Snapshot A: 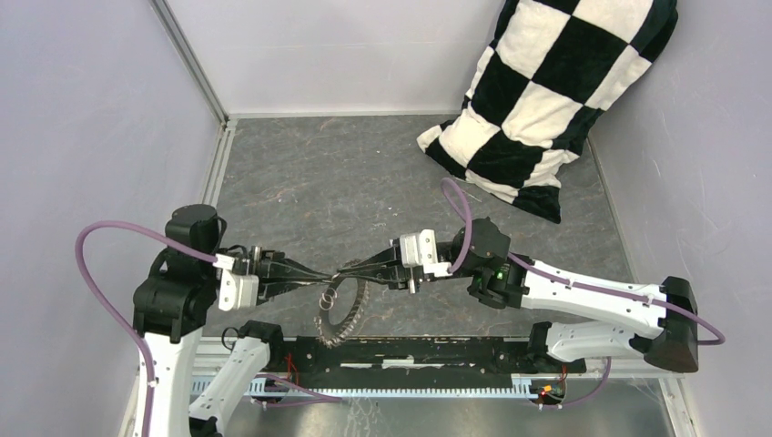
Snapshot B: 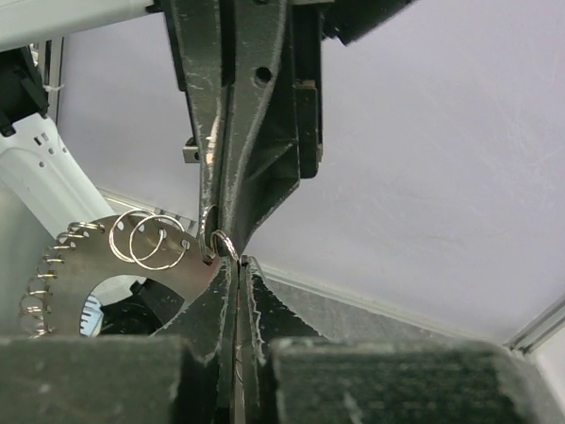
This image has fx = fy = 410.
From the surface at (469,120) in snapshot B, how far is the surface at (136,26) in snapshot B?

51.2 cm

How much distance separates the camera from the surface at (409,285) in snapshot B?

83.4 cm

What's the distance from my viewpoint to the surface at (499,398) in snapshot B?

3.2 cm

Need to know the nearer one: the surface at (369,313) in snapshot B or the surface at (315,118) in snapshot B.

the surface at (315,118) in snapshot B

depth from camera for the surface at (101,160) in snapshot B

69.4 cm

